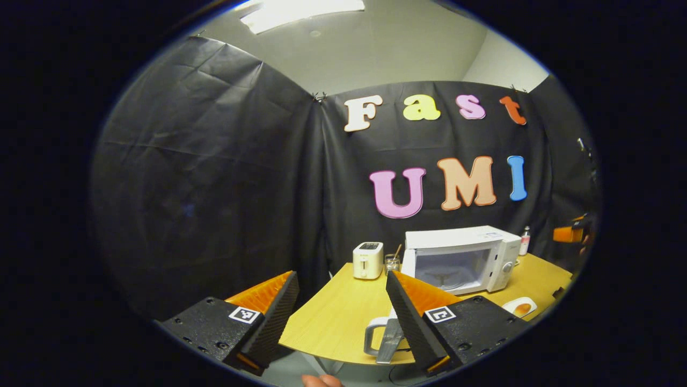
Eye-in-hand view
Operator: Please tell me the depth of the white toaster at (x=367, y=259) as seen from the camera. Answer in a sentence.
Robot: That's 67.4 cm.
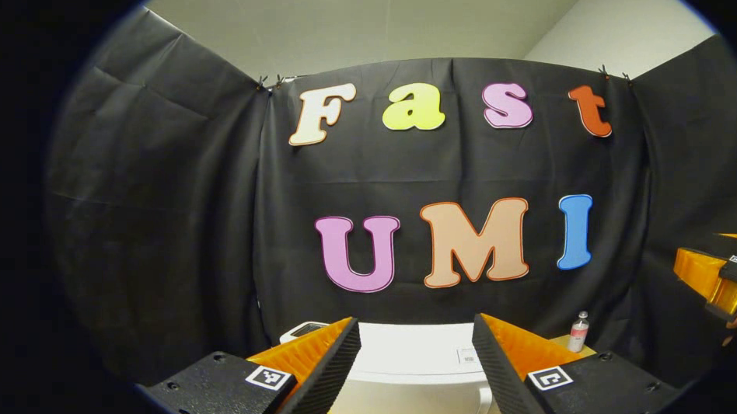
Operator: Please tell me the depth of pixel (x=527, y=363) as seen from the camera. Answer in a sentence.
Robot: That's 7.0 cm.
